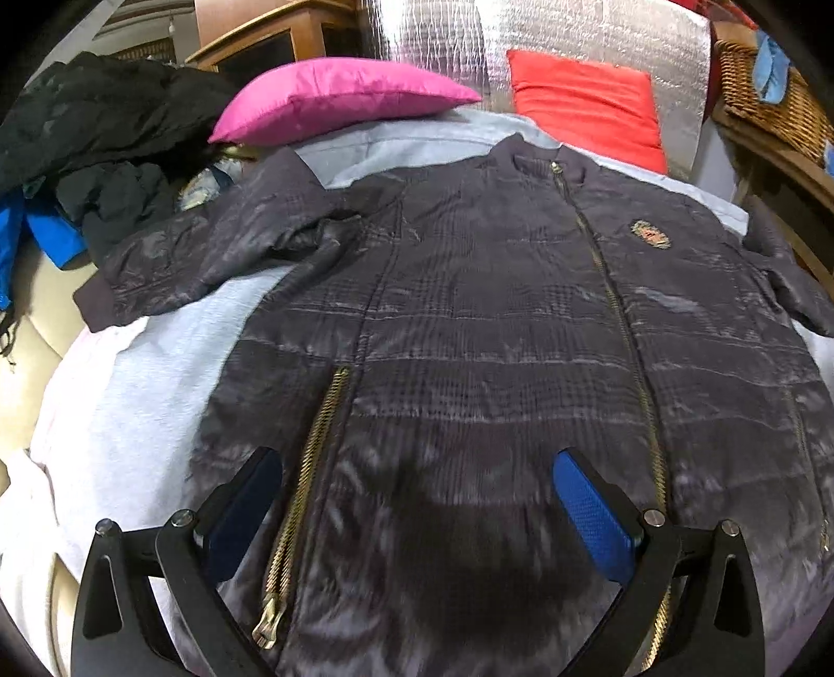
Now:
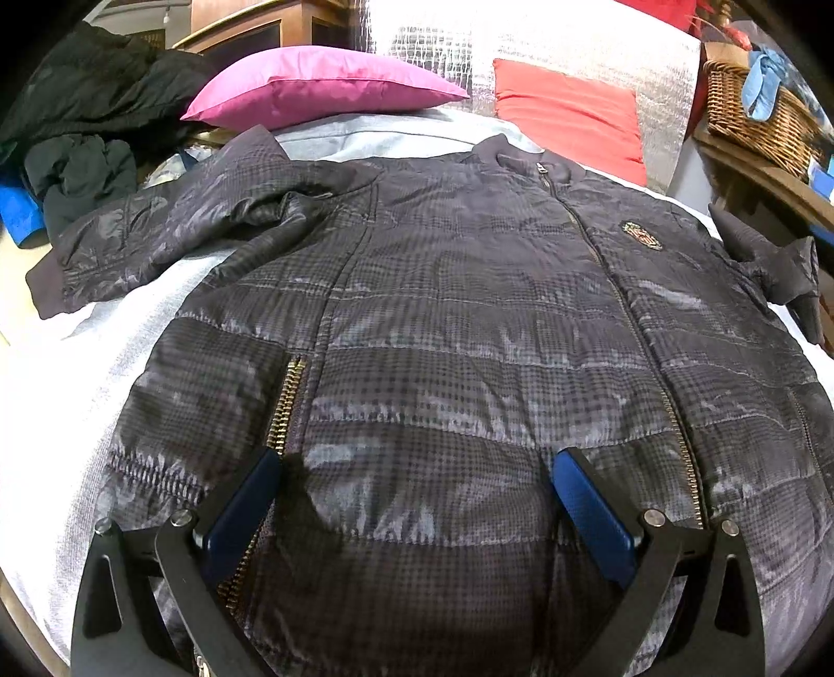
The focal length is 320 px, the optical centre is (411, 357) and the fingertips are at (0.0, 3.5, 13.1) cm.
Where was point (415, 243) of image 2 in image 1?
[435, 262]
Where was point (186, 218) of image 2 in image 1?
[233, 245]
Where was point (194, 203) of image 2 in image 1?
[238, 229]
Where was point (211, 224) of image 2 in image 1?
[257, 252]
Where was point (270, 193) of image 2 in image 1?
[307, 223]
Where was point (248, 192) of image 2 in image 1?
[288, 223]
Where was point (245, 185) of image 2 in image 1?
[284, 215]
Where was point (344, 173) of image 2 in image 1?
[371, 195]
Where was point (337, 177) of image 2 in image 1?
[364, 200]
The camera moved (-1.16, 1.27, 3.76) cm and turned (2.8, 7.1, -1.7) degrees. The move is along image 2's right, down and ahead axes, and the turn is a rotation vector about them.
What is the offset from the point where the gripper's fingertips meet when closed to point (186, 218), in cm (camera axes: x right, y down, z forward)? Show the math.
Same point in image 1: (233, 245)
Lens distortion: too large to triangulate
Depth by eye ≈ 18.3 cm
Right of the camera ≈ -17.2 cm
Down from the camera ≈ -10.6 cm
From the fingertips = (right, down, depth) - fingertips = (-17.2, -10.6, 18.3) - (0.0, 3.5, 13.1) = (-17.2, -14.1, 5.2) cm
Would closing now pinch that exact spot? no
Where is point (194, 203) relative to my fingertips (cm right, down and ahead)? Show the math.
Same point in image 1: (238, 229)
Lens distortion: too large to triangulate
Depth by eye ≈ 19.1 cm
Right of the camera ≈ -17.4 cm
Down from the camera ≈ -12.4 cm
From the fingertips = (right, down, depth) - fingertips = (-17.4, -12.4, 19.1) - (0.0, 3.5, 13.1) = (-17.4, -15.9, 6.0) cm
Would closing now pinch that exact spot? no
